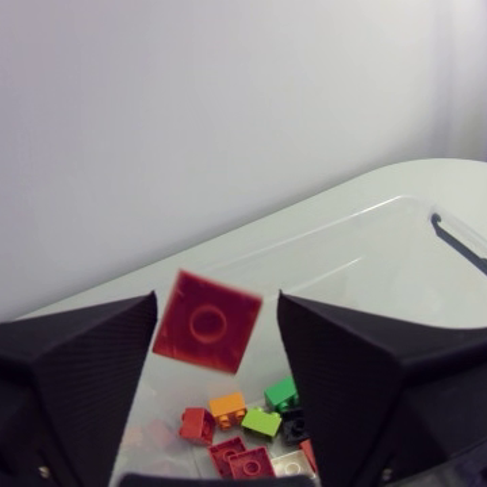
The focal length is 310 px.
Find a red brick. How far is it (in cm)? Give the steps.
Position in the image: (199, 326)
Edges: (165, 310), (247, 338)
Apparent span = sqrt((247 - 165)^2 + (338 - 310)^2) = 87 px
Actual span ≈ 3.0 cm
Distance from the camera = focal length * actual span / apparent span = 310 * 3.0 / 87 = 10.7 cm
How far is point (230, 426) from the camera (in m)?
0.240
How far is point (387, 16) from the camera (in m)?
0.469
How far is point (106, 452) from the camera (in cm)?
5.9
